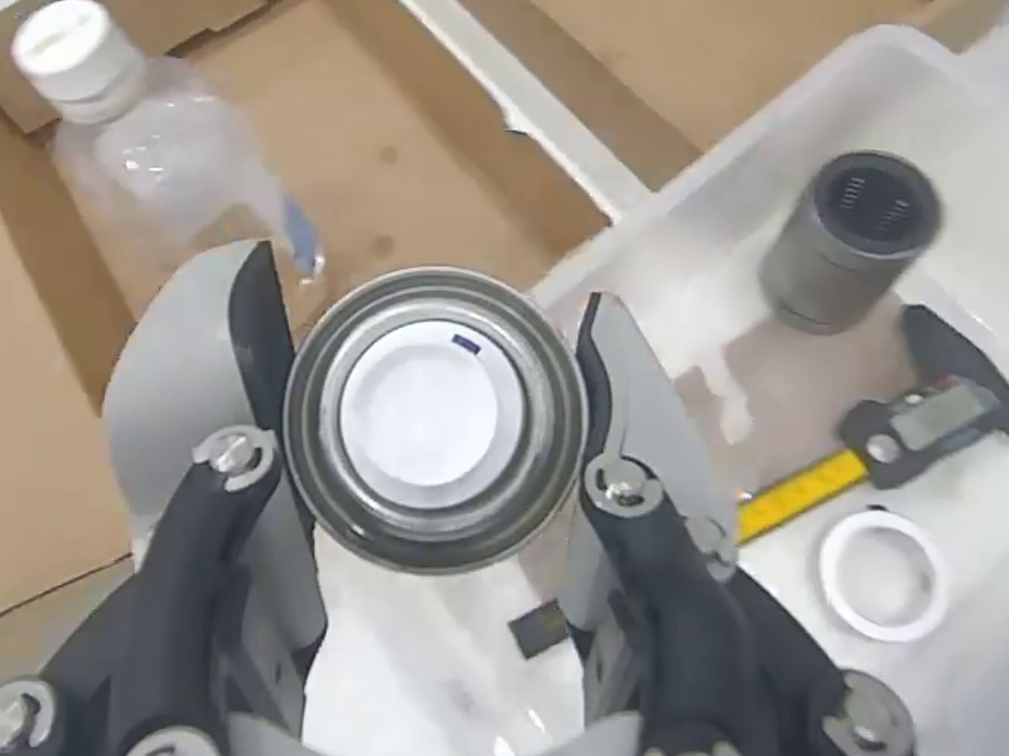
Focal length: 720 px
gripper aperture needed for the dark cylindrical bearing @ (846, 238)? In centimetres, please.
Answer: Around 5.1 centimetres, I'd say.
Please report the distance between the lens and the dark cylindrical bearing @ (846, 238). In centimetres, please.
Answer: I'd estimate 26.7 centimetres.
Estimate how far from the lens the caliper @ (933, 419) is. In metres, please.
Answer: The camera is 0.288 metres from the caliper @ (933, 419).
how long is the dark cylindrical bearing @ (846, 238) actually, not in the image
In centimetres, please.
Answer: It measures roughly 8.6 centimetres.
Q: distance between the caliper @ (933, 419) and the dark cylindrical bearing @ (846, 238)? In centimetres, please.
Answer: It comes to 8.9 centimetres.
